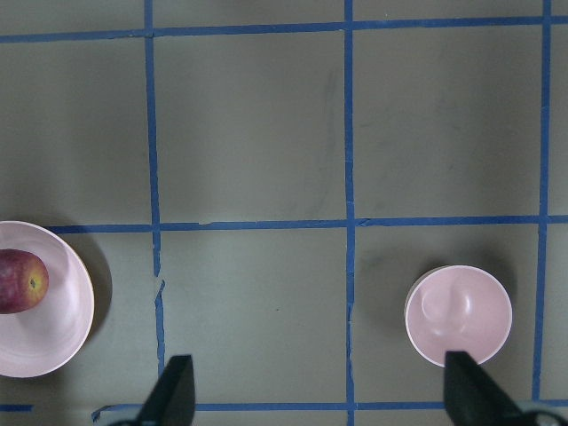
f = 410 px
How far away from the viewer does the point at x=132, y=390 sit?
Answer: 53.0cm
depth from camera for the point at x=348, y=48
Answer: 48.8cm
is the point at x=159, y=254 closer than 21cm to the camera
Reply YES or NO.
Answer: NO
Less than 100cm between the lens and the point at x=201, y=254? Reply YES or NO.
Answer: YES
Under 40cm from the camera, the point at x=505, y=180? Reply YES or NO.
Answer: NO
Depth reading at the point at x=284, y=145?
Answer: 50.0cm
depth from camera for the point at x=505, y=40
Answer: 48.1cm
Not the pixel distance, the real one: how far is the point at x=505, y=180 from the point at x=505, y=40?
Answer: 16.4cm
